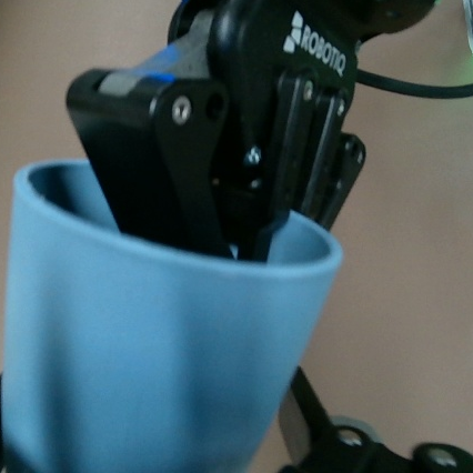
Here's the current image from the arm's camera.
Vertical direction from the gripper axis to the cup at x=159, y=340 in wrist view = up
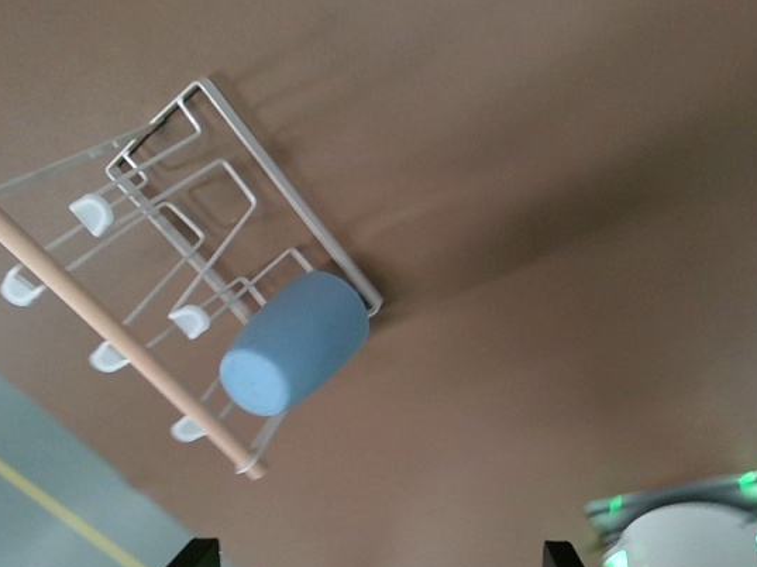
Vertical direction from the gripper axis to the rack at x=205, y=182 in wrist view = up
